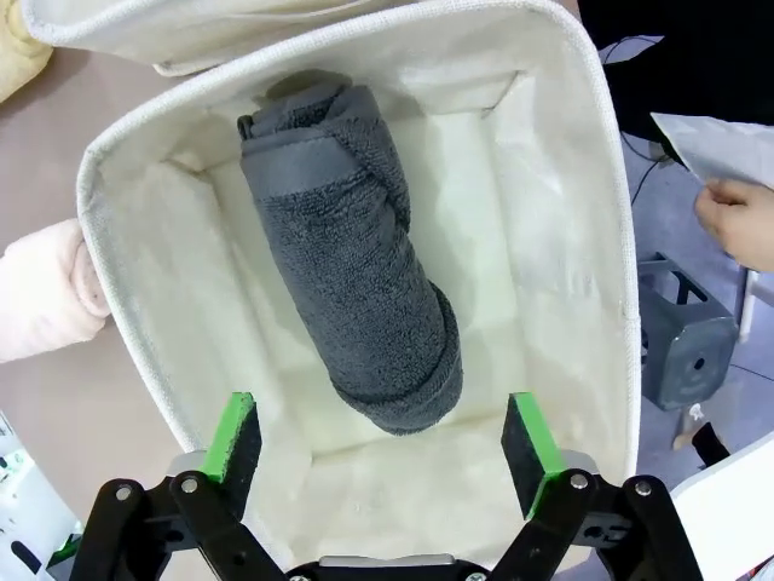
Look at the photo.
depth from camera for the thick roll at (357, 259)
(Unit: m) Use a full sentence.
The camera depth at the thick roll at (357, 259) is 0.203 metres.
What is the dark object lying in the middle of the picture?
A rolled-up grey towel
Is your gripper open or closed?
Your gripper is open, with its two green-edged fingers spread apart.
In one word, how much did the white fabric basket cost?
Unknown
